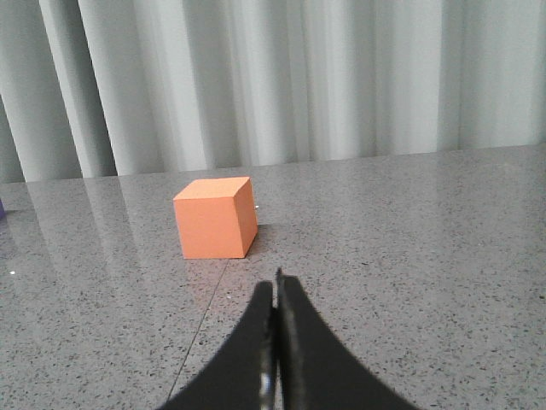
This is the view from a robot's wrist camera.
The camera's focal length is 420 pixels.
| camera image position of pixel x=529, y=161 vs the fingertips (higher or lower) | higher |
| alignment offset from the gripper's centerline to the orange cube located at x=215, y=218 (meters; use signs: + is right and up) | (-0.055, -0.084) |
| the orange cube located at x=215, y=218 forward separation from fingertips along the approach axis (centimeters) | 25.5 |
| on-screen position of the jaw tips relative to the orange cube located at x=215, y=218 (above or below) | below |
